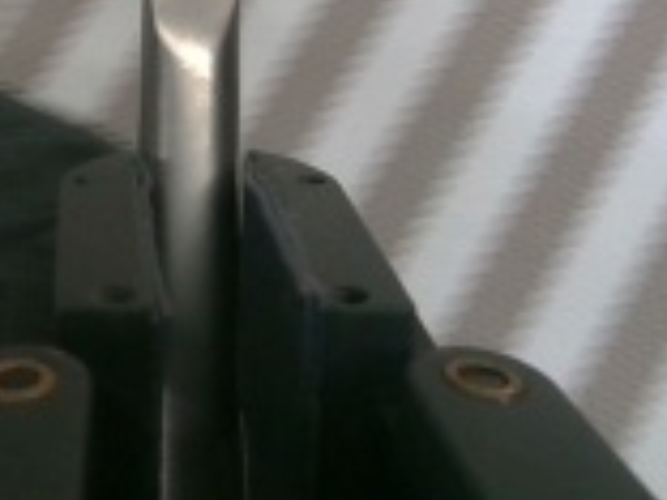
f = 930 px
lens-to-spot at column 575, row 194 distance (cm): 16.9
the spot at column 643, row 365 observed depth (cm): 16.9
the spot at column 91, row 412 to the spot at column 451, row 108 straight line (cm): 11.2
front-most of the spot at column 49, row 365, the spot at column 652, row 459: spot at column 49, row 365
